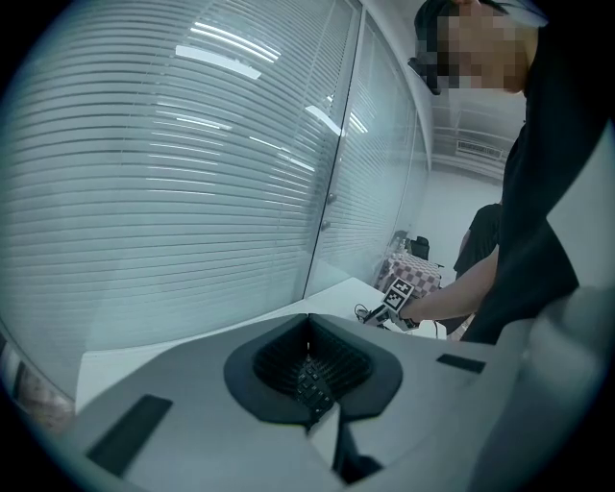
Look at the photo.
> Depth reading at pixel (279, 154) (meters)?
0.353 metres.
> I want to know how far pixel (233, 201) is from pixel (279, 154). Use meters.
0.178 metres.
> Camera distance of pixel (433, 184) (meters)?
2.988 metres.
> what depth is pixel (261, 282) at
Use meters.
0.466 metres.
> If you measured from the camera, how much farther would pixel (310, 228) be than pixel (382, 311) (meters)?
0.116 metres.
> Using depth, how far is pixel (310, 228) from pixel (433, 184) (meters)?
4.399 metres.
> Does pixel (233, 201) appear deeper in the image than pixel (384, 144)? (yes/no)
No.
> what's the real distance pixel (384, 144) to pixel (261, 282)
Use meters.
1.021 metres.
